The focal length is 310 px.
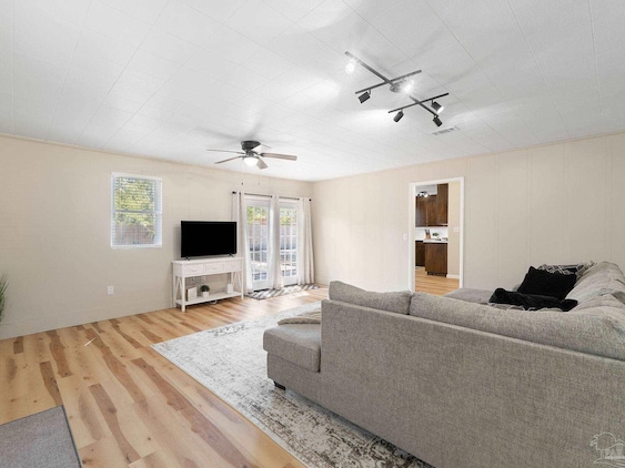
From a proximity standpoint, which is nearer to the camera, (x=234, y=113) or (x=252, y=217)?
(x=234, y=113)

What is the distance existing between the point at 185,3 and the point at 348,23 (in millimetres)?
909

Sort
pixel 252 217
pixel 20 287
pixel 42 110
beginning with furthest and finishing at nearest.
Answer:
pixel 252 217
pixel 20 287
pixel 42 110

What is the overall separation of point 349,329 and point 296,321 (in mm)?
798

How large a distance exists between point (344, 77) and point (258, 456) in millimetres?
2702

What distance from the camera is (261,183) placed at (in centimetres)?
655

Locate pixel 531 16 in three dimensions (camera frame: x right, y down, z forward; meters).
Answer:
(1.23, -1.23, 1.79)

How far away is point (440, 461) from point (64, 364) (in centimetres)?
342

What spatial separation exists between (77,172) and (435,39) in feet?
15.3

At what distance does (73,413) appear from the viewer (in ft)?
7.13

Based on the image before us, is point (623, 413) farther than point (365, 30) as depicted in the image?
No

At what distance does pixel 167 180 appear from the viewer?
5.10 meters

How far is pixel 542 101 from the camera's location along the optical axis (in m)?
2.99

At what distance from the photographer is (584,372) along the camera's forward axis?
1.29 m

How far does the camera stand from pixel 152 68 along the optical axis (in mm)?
2219

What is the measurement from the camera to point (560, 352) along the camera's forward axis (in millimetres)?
1344

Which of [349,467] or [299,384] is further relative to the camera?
[299,384]

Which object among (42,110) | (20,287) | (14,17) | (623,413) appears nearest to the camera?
(623,413)

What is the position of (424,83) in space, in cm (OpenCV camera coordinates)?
(92, -125, 258)

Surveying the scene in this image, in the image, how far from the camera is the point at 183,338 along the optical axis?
3.67 m

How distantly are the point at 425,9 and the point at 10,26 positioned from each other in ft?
7.89

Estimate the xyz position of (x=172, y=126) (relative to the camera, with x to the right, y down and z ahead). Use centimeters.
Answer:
(-163, -124, 345)

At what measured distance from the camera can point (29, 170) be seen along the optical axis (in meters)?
3.77
